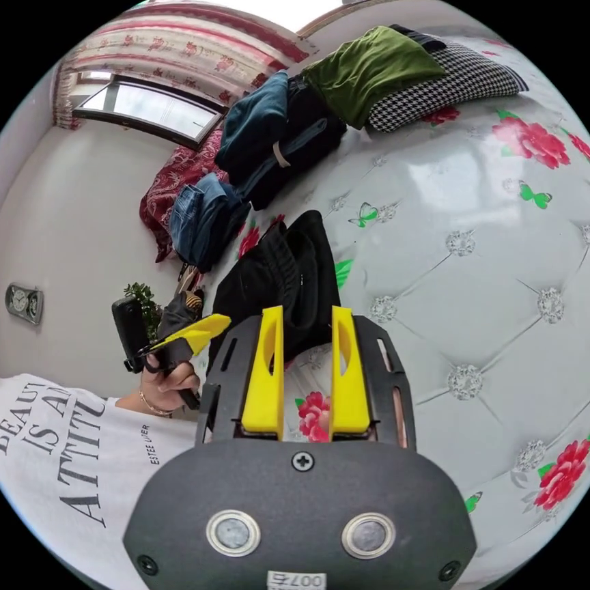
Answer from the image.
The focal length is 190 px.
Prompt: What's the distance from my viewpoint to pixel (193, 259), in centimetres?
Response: 89.0 centimetres

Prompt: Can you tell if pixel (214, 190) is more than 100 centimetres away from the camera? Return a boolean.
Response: False

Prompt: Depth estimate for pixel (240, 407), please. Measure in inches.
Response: 2.4 inches

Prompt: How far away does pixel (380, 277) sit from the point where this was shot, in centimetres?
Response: 26.1 centimetres

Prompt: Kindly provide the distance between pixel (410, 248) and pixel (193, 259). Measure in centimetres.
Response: 94.2 centimetres

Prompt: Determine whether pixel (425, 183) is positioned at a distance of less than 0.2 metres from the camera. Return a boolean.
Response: False

